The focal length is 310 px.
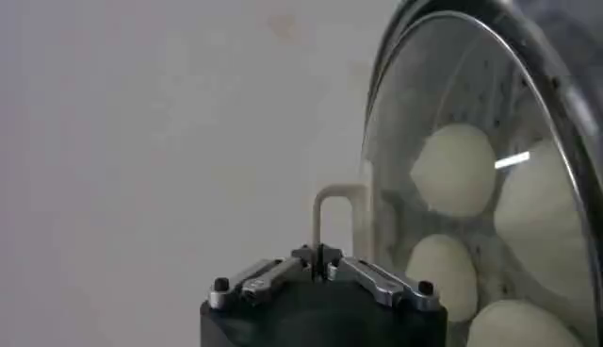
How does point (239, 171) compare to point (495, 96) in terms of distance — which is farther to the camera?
point (239, 171)

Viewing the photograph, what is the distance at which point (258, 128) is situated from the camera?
636mm

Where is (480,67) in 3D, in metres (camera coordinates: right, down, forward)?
(0.139, -0.086, 0.241)

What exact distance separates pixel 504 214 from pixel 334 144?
480 mm

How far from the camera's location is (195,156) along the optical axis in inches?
24.44

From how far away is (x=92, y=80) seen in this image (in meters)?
0.670

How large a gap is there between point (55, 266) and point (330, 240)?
1.654 feet

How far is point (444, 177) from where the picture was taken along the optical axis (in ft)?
0.793

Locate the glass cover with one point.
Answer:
[443, 104]

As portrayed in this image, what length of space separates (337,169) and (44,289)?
1.884 ft

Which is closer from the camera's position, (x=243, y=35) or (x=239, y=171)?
(x=239, y=171)

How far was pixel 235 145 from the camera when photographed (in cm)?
62.6

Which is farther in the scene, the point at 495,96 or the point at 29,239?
the point at 29,239

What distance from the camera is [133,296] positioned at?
54.6 cm

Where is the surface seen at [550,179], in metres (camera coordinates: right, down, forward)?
(0.103, 0.001, 0.128)

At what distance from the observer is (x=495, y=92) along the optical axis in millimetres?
225

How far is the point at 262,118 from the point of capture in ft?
2.108

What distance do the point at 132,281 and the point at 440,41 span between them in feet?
1.949
